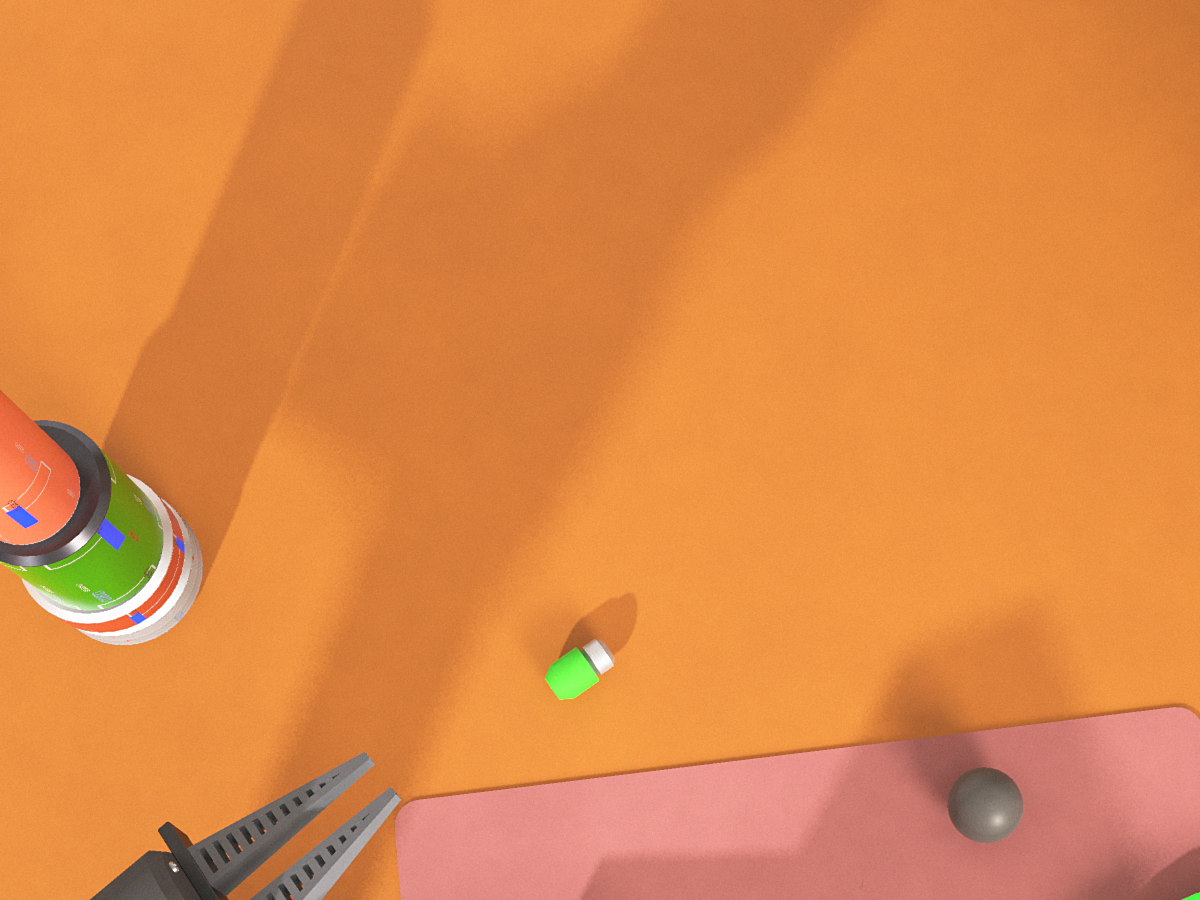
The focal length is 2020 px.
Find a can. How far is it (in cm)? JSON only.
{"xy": [95, 534], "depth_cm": 97.8}
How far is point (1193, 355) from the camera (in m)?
1.162
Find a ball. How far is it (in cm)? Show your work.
Location: (985, 805)
Edge pixels: (947, 805), (1022, 805)
Span in pixels = 1022 − 947 = 75 px
Real span ≈ 3.9 cm
Distance from the camera = focal length × real span / span in pixels = 2020 × 3.9 / 75 = 105.0 cm
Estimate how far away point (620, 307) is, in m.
1.186
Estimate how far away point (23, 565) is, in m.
0.973
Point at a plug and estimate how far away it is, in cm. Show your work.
Location: (579, 669)
Edge pixels: (551, 688), (608, 649)
Span in pixels = √((608 − 551)² + (688 − 649)²) = 69 px
Real span ≈ 3.8 cm
Distance from the camera = focal length × real span / span in pixels = 2020 × 3.8 / 69 = 111.2 cm
